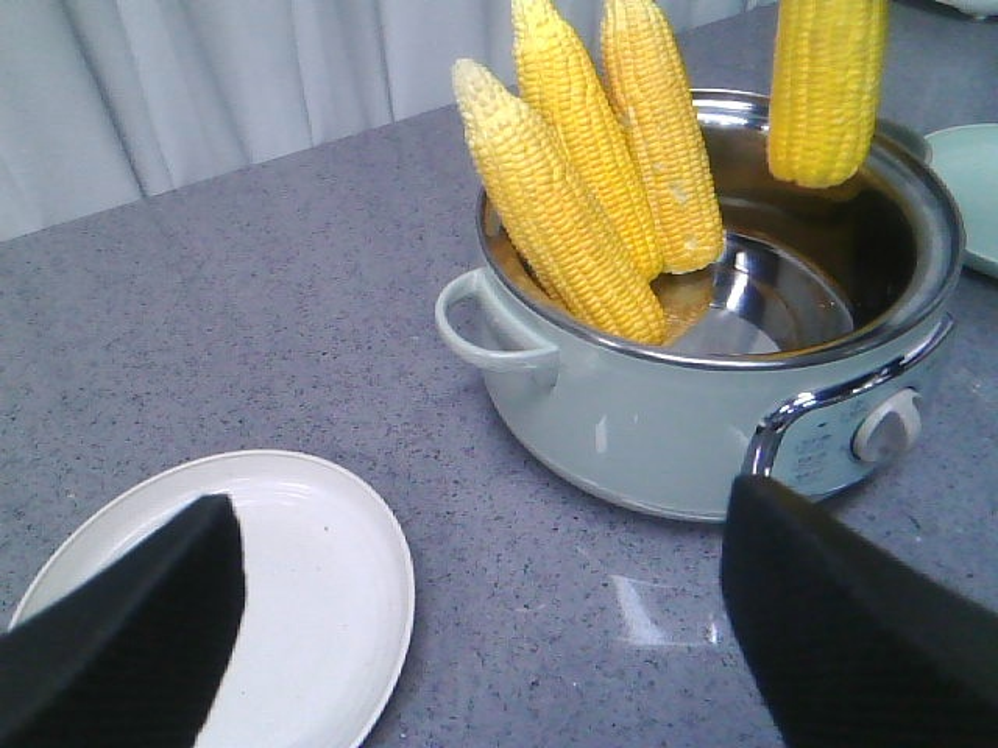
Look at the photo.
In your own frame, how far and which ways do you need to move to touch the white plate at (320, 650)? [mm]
Left 77 millimetres; down 207 millimetres; forward 194 millimetres
